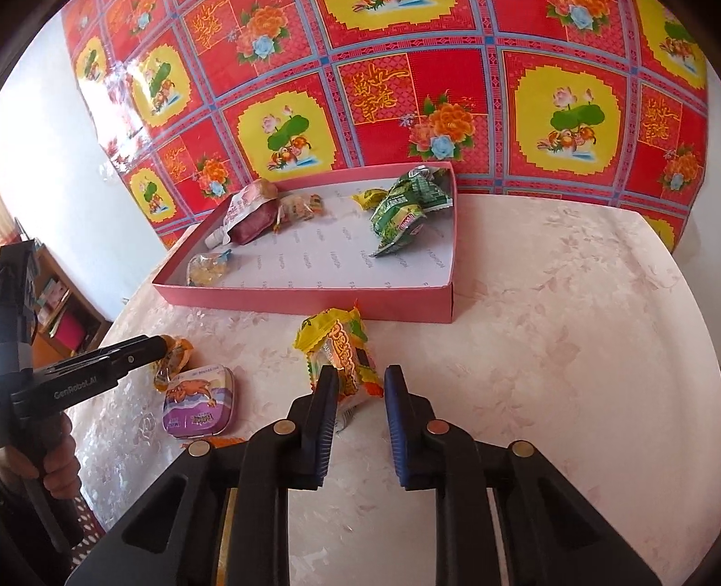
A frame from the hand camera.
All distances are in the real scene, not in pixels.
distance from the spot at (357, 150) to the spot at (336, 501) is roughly 0.290 metres
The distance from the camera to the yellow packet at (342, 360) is 0.124 metres.
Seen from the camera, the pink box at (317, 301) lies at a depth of 0.171 metres.
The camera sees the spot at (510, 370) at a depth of 0.130 metres.
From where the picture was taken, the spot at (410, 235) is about 0.187 metres away.
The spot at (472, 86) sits 0.180 metres from the camera.
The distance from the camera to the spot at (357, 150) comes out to 0.262 metres.
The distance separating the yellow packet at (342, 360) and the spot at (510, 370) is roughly 0.088 metres.
